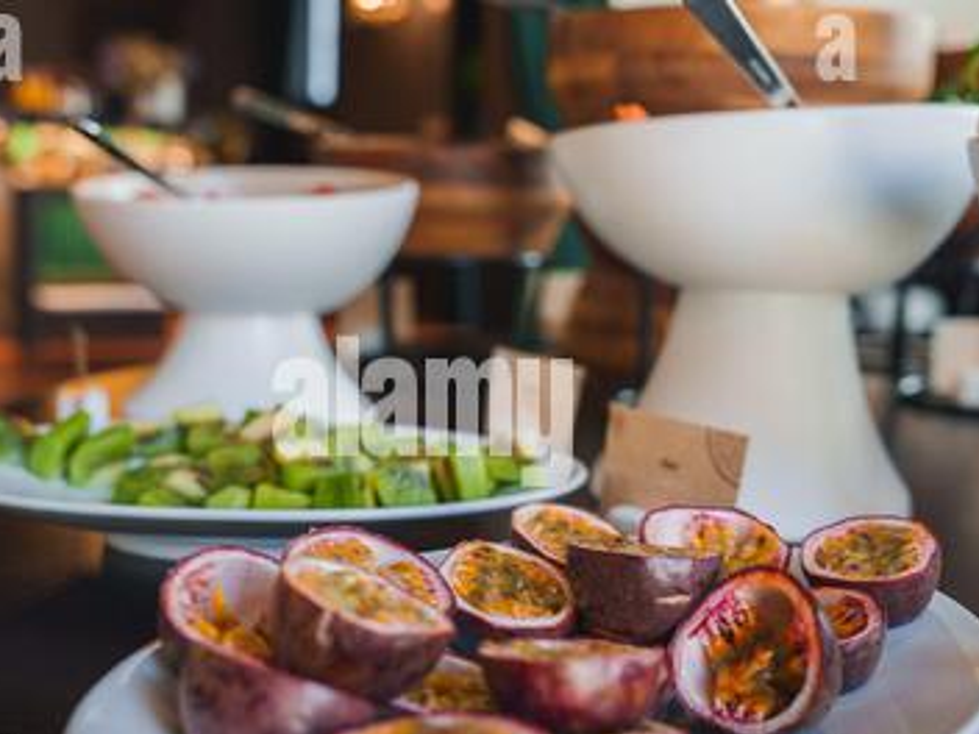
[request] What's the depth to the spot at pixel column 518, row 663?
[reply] It's roughly 0.643 metres from the lens.
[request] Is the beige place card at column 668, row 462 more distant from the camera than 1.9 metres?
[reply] no
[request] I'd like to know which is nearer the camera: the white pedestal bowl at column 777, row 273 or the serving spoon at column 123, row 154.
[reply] The white pedestal bowl is closer to the camera.
